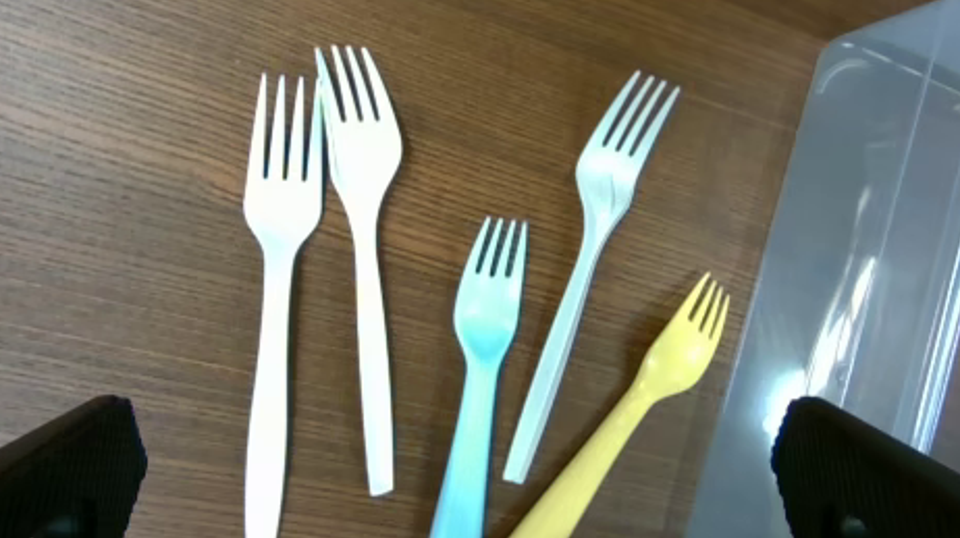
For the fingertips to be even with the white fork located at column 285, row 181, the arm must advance 15 centimeters.
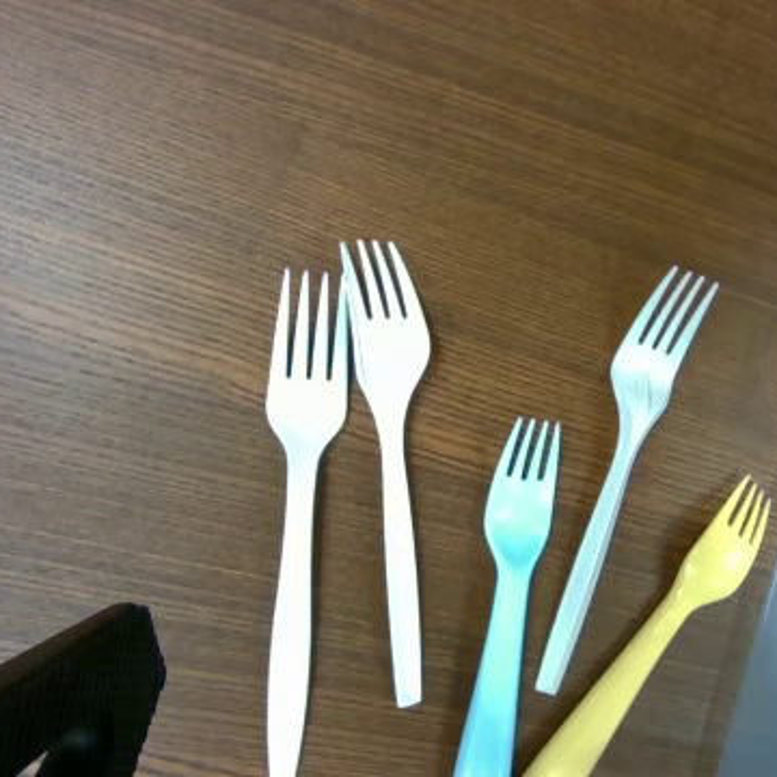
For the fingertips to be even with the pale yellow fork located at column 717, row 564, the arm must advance 14 centimeters.
